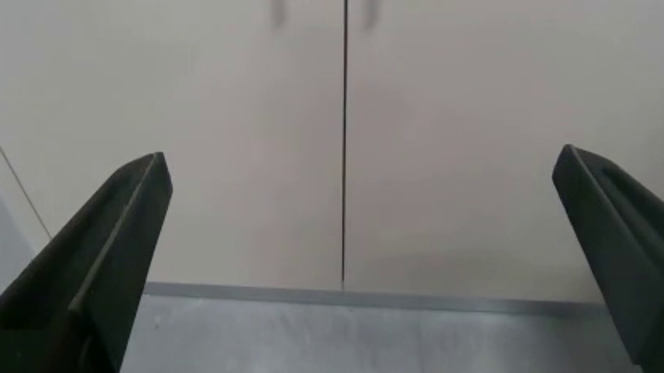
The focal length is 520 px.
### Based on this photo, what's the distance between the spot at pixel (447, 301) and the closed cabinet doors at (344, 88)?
41.5 centimeters

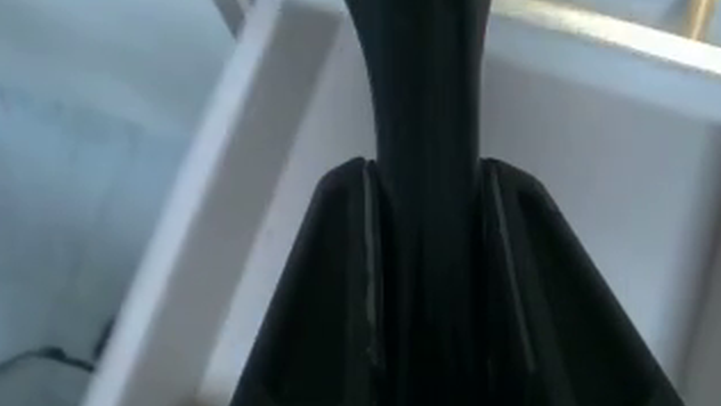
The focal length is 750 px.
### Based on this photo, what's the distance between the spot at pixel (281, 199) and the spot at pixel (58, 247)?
52.6 centimeters

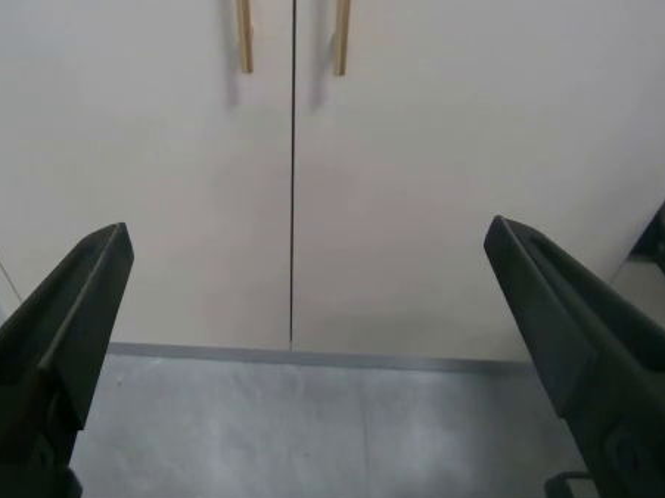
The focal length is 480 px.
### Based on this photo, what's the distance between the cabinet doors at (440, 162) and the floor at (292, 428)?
44.8 centimeters

